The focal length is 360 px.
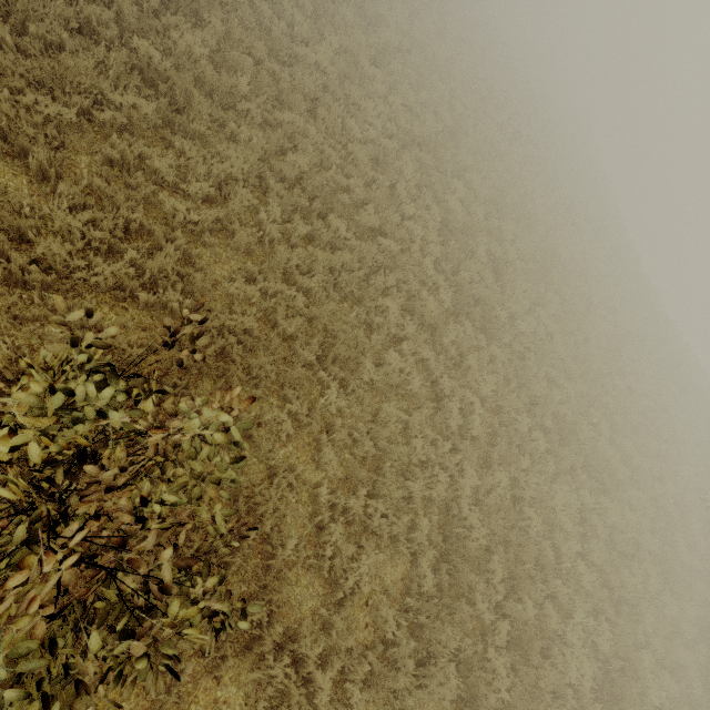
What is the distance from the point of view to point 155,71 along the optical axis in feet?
21.4

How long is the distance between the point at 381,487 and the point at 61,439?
14.8 ft

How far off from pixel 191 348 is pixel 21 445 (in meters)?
1.00

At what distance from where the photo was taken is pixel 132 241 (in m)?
5.05

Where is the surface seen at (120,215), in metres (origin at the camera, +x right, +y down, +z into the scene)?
(-3.17, -1.88, 4.79)

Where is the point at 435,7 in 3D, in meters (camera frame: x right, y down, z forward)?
(4.68, -20.24, 20.66)

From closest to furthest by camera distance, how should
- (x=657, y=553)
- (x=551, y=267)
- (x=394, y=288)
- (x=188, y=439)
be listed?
(x=188, y=439) → (x=394, y=288) → (x=657, y=553) → (x=551, y=267)

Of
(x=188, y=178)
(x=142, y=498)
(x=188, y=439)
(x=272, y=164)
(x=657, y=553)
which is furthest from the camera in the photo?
(x=657, y=553)

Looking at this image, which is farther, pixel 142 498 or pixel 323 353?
pixel 323 353

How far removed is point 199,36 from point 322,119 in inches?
126

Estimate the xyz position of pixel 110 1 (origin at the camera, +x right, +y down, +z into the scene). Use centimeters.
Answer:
(-428, -619, 621)

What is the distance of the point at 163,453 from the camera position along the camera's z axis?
2.21 m

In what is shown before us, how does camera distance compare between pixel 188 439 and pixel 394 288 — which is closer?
pixel 188 439

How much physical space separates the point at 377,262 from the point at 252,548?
5.76 metres

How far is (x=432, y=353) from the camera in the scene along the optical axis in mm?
7535

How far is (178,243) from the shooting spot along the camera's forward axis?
201 inches

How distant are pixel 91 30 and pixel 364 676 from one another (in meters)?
10.5

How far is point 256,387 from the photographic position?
5.31 m

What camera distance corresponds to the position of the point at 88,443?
6.26 feet

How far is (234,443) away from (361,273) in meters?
5.22
